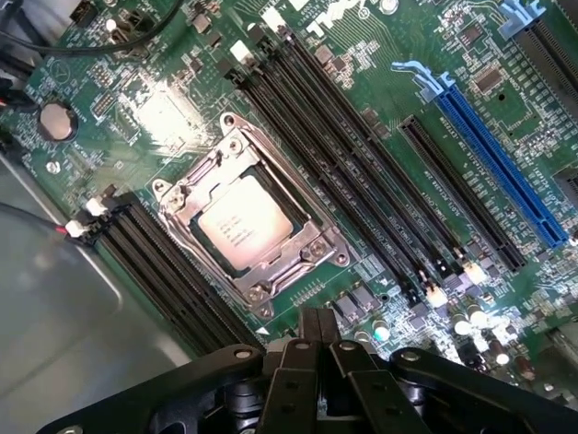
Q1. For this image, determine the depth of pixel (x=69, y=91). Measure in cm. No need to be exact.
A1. 20 cm

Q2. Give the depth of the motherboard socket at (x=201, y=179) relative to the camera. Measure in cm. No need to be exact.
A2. 20 cm

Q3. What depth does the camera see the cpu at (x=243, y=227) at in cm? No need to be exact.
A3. 20 cm

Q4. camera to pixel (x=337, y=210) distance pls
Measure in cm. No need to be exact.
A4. 19 cm

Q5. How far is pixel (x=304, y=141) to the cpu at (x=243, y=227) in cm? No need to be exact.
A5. 6 cm

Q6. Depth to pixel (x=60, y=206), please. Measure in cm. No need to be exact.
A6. 22 cm

